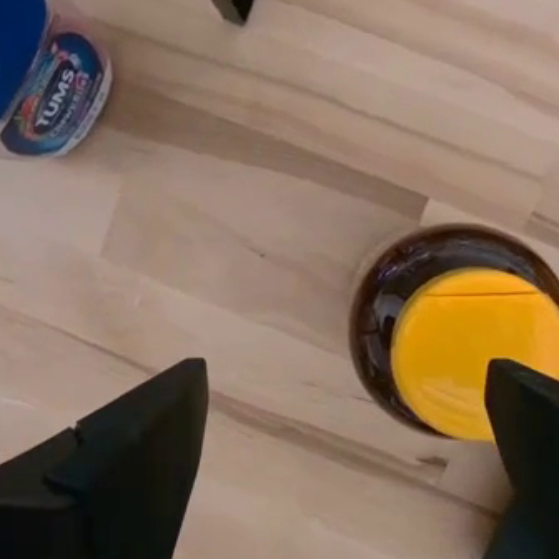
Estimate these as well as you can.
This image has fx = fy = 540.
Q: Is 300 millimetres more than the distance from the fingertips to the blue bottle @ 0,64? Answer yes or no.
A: Yes.
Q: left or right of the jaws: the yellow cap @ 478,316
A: Right.
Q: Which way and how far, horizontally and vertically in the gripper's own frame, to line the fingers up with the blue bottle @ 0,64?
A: 12.5 centimetres to the left, 6.3 centimetres up.
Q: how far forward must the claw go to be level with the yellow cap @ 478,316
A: 3.6 centimetres.
